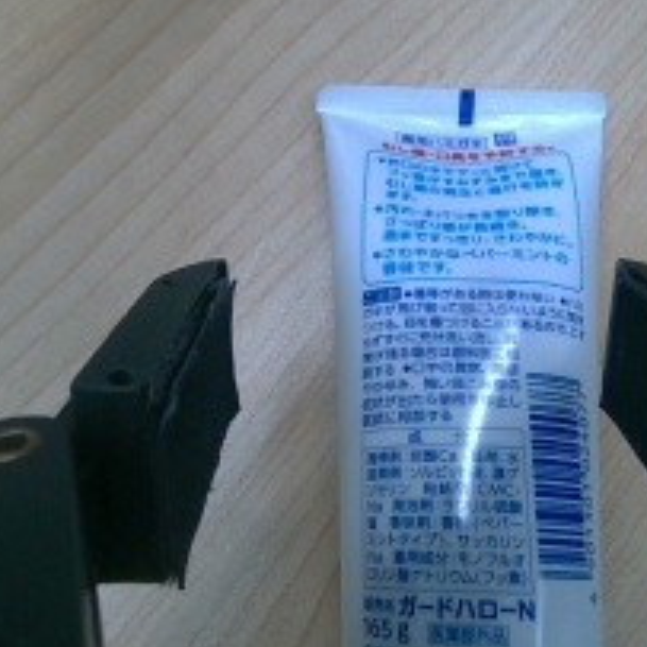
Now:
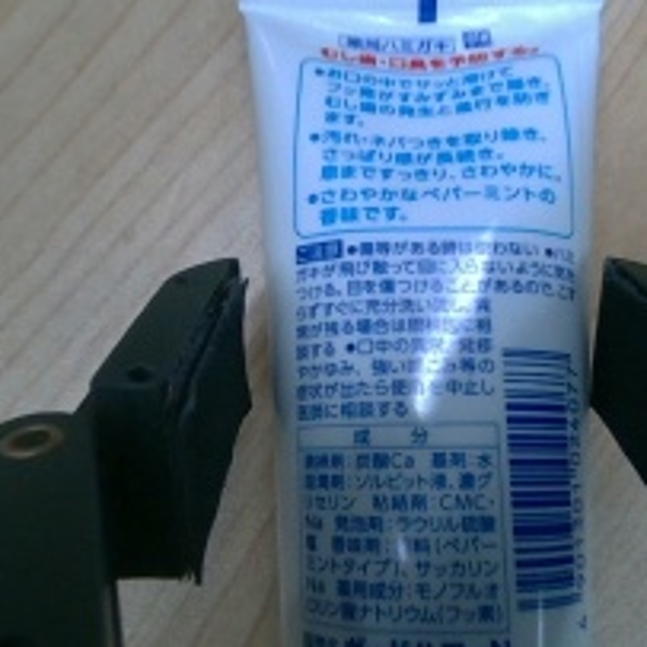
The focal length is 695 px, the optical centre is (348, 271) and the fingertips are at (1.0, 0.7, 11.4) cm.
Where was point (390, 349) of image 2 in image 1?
[438, 370]
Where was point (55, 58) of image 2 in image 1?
[167, 145]
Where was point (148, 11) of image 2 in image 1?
[242, 110]
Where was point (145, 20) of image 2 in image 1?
[239, 117]
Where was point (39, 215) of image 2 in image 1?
[146, 267]
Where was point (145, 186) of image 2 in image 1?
[233, 247]
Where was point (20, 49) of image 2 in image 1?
[139, 137]
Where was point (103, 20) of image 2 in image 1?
[206, 116]
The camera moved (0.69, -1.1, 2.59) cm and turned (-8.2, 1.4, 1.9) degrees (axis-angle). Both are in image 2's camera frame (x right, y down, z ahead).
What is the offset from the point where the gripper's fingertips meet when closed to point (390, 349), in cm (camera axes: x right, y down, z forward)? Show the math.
Same point in image 1: (438, 370)
Lens distortion: small
With the camera's turn undone = (438, 370) rotated by (8.2, -1.4, -1.9) degrees = (422, 267)
Disparity in y = 267 - 349 = -82 px
Pixels from centre = 267 - 271 = -4 px
Depth = (focal length * move down - pixels from centre * move ahead) / disparity = (695 * (-1.1) - (-4) * 2.59) / (-82) = (-764.5 - (-10.36)) / (-82) = -754.14 / (-82) = 9.2 cm
Right of the camera = (x - centre x) * depth / focal length = (390 - 348) * 9.2 / 695 = 0.6 cm
Down from the camera = (y - centre y) * depth / focal length = (349 - 271) * 9.2 / 695 = 1.0 cm
Offset = (right, down, depth) - fingertips = (0.6, 1.0, 9.2) - (1.0, 0.7, 11.4) = (-0.4, 0.3, -2.2) cm
Between the fingers? yes
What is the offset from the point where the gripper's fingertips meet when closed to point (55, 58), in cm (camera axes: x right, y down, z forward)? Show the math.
Same point in image 1: (167, 145)
Lens distortion: small
With the camera's turn undone = (167, 145) rotated by (8.2, -1.4, -1.9) degrees = (136, 44)
Disparity in x = 136 - 55 = 81 px
Pixels from centre = 136 - 348 = -212 px
Depth = (focal length * move right - pixels from centre * move ahead) / disparity = (695 * 0.69 - (-212) * 2.59) / 81 = (479.55 - (-549.08)) / 81 = 1028.63 / 81 = 12.7 cm
Right of the camera = (x - centre x) * depth / focal length = (55 - 348) * 12.7 / 695 = -5.4 cm
Down from the camera = (y - centre y) * depth / focal length = (58 - 271) * 12.7 / 695 = -3.9 cm
Offset = (right, down, depth) - fingertips = (-5.4, -3.9, 12.7) - (1.0, 0.7, 11.4) = (-6.4, -4.6, 1.3) cm
Between the fingers? no
